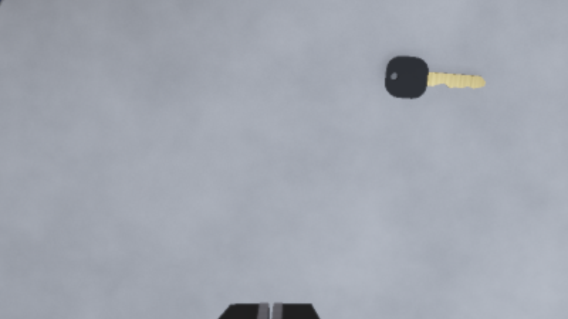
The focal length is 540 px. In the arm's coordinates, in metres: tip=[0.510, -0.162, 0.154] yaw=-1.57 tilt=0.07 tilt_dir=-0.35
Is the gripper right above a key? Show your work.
Key: at (421, 78)
Going straight down, the gripper lands at: (288, 136)
Error right in the picture ≈ 0.074 m
Error up in the picture ≈ 0.033 m
Picture right, in the arm's axes = (cos(yaw), sin(yaw)) = (cos(-1.57), sin(-1.57)) = (0.001, -1.000)
Picture up, in the arm's axes = (-sin(yaw), cos(yaw)) = (1.000, 0.001)
Move = error right × picture right + error up × picture up = 0.074 × (0.001, -1.000) + 0.033 × (1.000, 0.001) = (0.033, -0.074) m
Goal = tip + move = (0.510, -0.162) + (0.033, -0.074) = (0.543, -0.236) m
Length of the move = √(0.033² + (-0.074)²) = 0.081 m
Lined up (within 0.02 m)? 0.081 ≥ 0.02, so no
